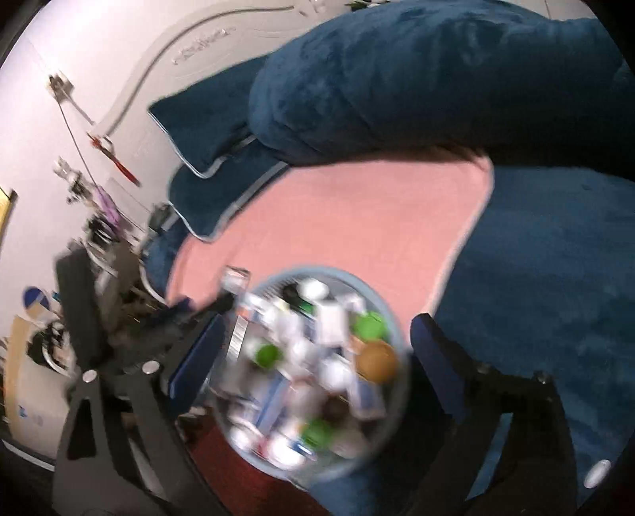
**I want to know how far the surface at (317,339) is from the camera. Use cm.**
19.8 centimeters.

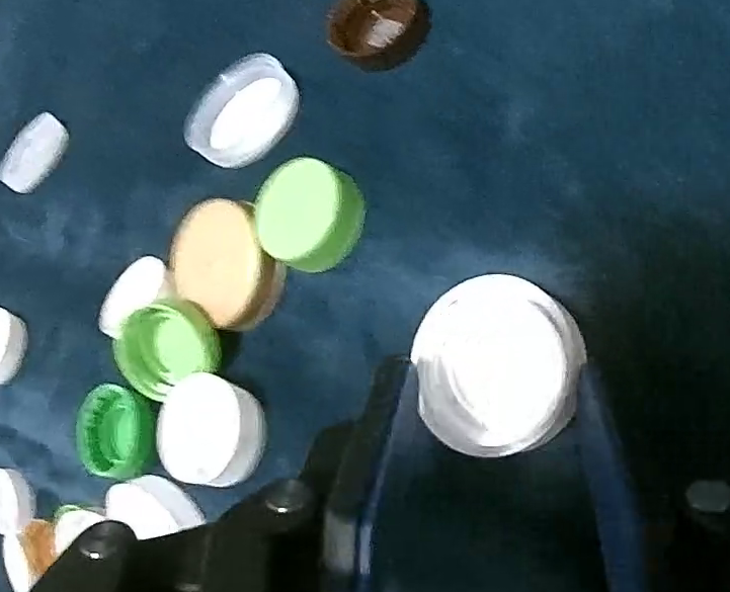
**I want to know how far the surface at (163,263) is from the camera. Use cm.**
20.8 centimeters.

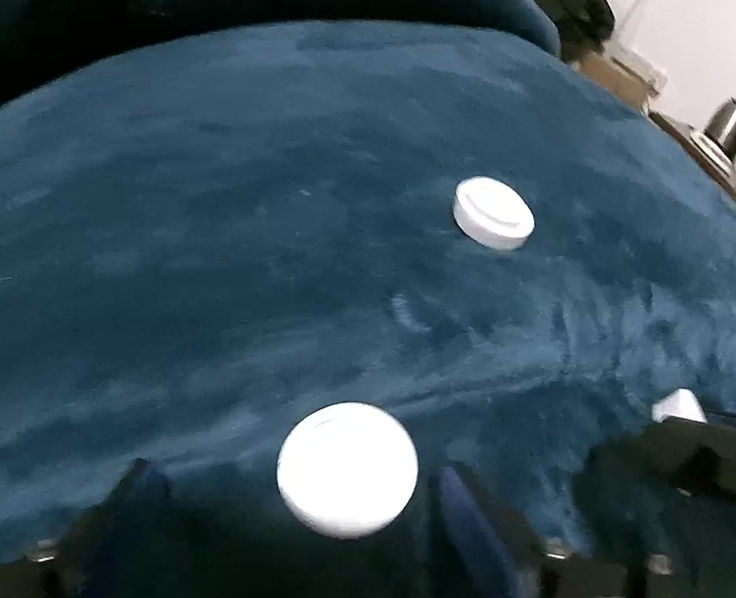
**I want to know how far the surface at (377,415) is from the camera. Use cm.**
12.0 centimeters.

